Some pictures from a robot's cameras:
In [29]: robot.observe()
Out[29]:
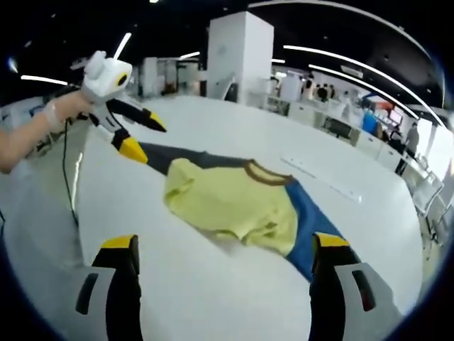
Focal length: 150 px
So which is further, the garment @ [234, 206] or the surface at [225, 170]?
The surface at [225, 170].
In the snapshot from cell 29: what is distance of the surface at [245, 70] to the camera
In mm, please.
2377 mm.
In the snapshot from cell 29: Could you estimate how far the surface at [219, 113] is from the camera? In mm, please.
888 mm.
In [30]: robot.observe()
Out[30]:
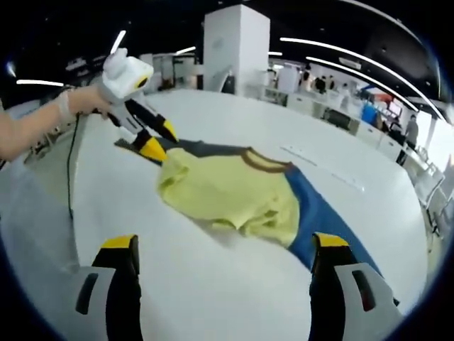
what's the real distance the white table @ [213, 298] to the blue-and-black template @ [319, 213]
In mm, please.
231 mm.
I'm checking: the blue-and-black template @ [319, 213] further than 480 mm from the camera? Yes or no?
No.
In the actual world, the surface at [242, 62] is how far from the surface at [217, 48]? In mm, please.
678 mm.
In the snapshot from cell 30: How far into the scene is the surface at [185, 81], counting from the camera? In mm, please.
6349 mm.
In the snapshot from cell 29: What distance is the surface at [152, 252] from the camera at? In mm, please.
194 mm.
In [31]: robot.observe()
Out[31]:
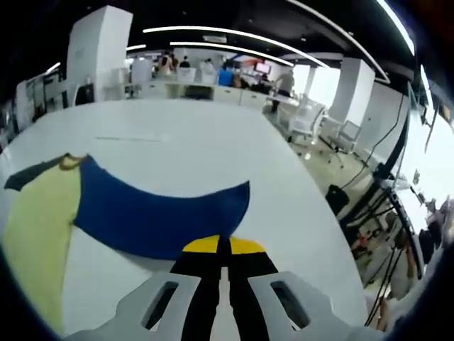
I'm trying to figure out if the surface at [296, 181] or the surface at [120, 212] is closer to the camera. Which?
The surface at [120, 212].
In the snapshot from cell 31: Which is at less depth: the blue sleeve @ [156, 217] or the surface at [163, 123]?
The blue sleeve @ [156, 217].
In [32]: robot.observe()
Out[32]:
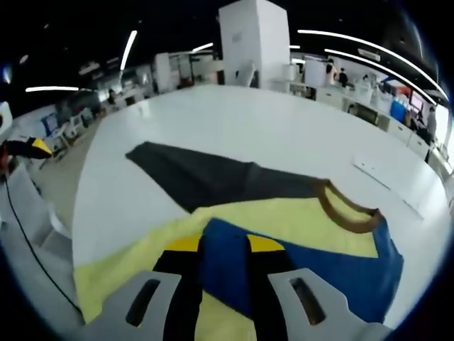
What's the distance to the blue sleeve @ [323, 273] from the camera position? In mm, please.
112 mm.
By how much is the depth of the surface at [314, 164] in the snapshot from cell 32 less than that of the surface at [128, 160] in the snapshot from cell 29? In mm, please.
139 mm.
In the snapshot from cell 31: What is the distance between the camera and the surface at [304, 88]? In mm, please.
5779 mm.
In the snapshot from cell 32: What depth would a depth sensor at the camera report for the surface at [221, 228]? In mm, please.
178 mm.
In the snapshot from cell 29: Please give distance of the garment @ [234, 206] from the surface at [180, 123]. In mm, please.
566 mm.
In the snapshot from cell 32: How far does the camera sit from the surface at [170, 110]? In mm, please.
698 mm.
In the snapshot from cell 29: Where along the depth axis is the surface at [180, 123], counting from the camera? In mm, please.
704 mm.
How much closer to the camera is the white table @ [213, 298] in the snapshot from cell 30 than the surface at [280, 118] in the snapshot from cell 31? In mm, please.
1852 mm.
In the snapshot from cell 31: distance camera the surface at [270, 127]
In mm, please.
696 mm.
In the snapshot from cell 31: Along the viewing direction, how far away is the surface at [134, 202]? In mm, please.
208 mm.
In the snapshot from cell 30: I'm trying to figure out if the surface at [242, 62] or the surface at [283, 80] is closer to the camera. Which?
The surface at [283, 80].
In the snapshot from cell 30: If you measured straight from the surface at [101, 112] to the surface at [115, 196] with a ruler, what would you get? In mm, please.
174 mm.
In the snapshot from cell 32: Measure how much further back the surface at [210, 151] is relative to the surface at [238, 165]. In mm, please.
50 mm.
